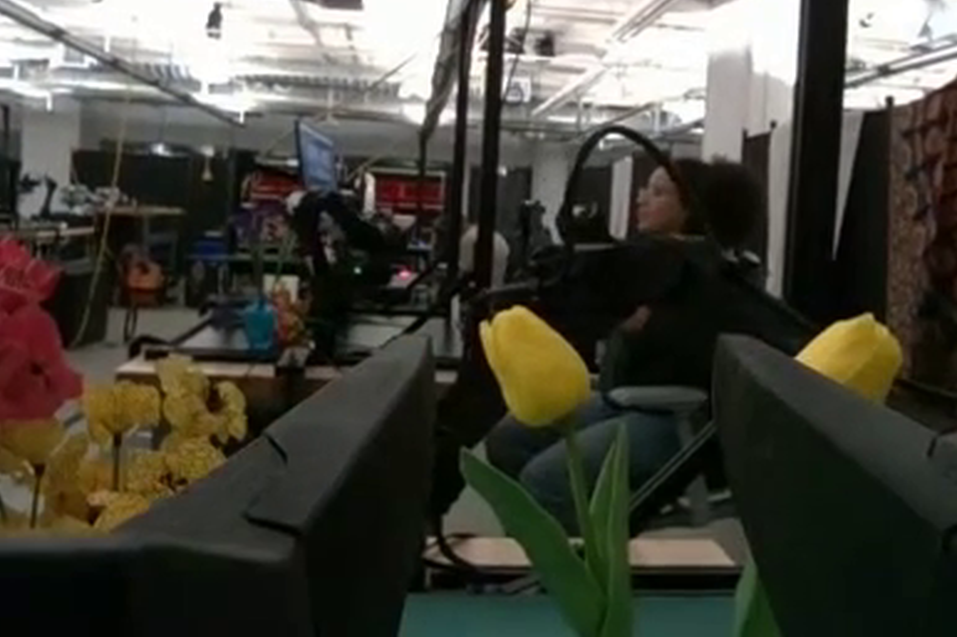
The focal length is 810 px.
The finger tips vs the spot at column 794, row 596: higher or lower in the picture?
Higher.
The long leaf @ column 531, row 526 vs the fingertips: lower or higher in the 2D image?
Lower.
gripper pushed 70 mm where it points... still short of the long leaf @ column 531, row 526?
Yes.
